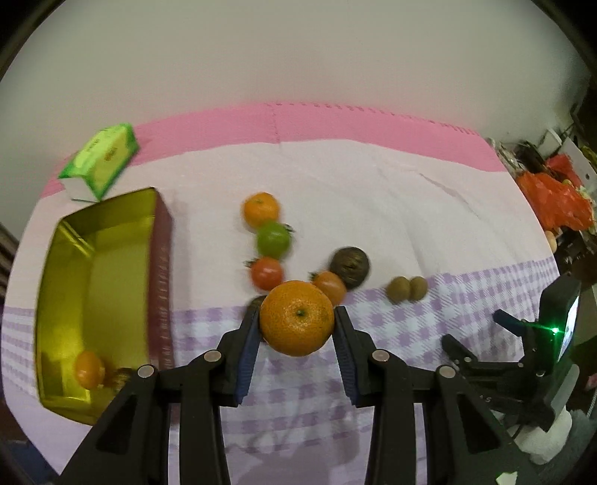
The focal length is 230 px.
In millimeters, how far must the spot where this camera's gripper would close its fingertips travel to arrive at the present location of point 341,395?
110

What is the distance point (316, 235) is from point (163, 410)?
0.727 ft

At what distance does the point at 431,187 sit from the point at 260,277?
0.305 m

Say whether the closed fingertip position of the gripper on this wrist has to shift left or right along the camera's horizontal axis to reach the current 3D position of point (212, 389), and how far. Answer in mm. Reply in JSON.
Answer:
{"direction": "left", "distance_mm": 27}

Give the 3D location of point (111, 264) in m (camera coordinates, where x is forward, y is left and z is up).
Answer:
(0.209, 0.221, -0.013)

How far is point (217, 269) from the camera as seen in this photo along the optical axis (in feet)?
0.735

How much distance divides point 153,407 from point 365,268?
0.666 ft

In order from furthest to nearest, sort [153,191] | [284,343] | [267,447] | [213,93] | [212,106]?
[212,106] > [213,93] > [153,191] > [267,447] > [284,343]

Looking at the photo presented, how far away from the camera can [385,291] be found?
22.7cm

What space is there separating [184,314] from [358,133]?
1.292 feet

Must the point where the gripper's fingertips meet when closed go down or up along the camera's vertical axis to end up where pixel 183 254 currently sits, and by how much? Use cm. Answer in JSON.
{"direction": "up", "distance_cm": 3.4}

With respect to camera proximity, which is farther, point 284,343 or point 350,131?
point 350,131

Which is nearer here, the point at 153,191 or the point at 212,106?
the point at 153,191

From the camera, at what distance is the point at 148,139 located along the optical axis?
333 mm

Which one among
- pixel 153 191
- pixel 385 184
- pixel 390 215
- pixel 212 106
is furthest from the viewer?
pixel 212 106

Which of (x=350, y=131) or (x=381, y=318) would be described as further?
(x=350, y=131)

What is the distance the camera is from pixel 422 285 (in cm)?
21.3

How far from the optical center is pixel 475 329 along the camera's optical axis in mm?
209

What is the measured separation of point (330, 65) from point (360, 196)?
0.973ft

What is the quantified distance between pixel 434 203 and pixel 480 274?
5.10 inches

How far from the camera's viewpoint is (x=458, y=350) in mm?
171

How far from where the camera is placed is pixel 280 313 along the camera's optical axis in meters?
0.104

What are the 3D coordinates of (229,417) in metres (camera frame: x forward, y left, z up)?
(0.157, 0.059, -0.142)

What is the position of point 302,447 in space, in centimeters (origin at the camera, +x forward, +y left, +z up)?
(14.9, -0.5, -17.0)

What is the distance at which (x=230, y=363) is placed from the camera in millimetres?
74

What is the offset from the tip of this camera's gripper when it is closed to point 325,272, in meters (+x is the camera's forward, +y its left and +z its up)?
(0.073, -0.026, 0.018)

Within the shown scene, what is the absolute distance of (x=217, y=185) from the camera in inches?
11.01
